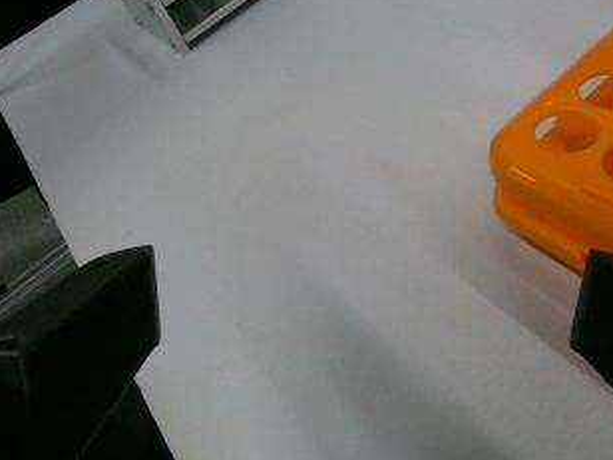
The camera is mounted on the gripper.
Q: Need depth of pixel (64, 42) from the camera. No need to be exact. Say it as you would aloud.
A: seventeen inches
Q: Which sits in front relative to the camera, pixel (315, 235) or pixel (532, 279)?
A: pixel (532, 279)
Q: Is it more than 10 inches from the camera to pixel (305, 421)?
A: no
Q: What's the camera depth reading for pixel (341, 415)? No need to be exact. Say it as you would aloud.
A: six inches
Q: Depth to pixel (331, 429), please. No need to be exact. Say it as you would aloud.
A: six inches
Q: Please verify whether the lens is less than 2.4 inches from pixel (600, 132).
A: no
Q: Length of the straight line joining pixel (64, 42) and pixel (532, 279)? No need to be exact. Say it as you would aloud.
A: eighteen inches
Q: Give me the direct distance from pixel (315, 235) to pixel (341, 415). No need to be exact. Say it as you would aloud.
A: three inches
